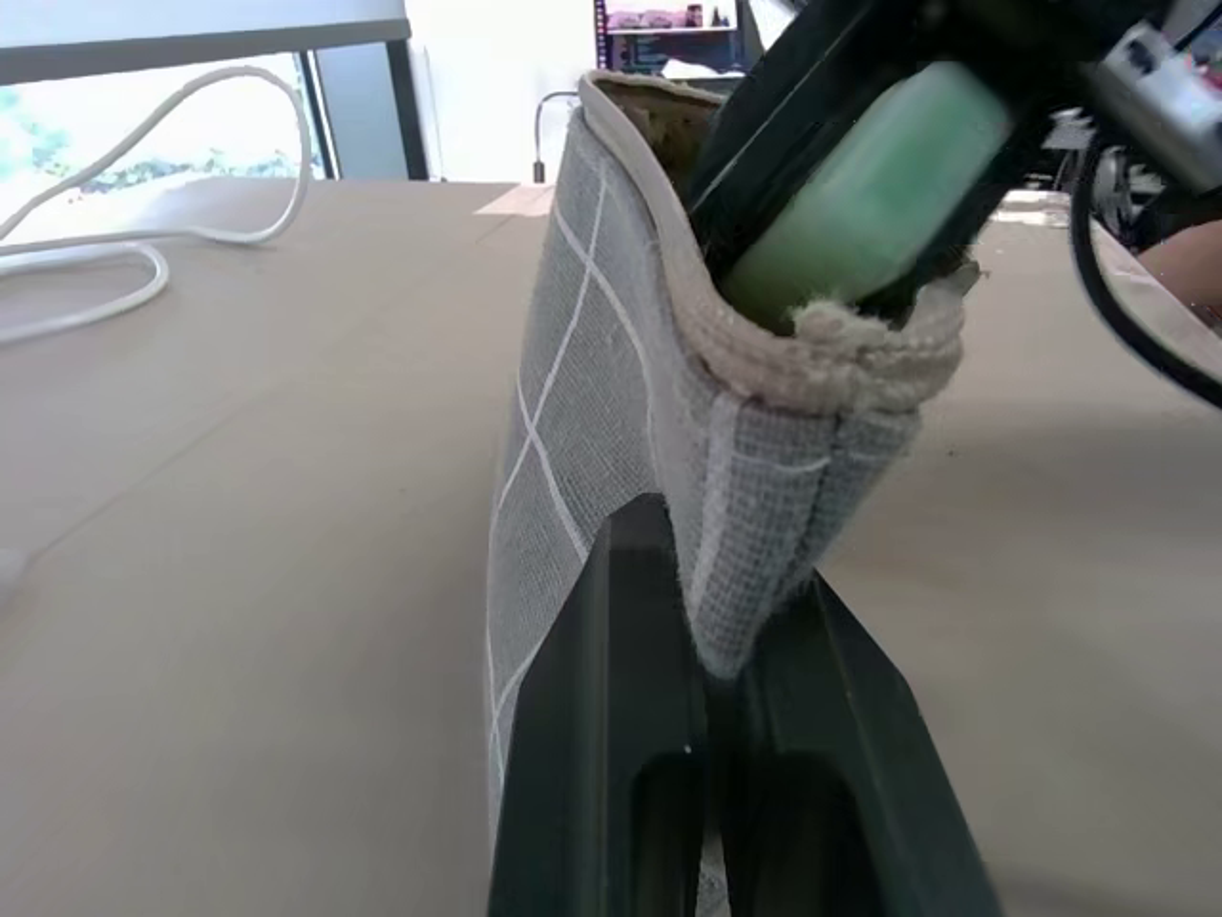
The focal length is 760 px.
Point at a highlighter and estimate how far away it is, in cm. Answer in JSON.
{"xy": [869, 191], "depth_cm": 7.6}
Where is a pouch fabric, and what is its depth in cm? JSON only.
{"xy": [764, 497], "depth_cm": 5.8}
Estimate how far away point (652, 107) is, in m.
0.130
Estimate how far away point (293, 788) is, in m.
0.148
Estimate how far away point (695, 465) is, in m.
0.060
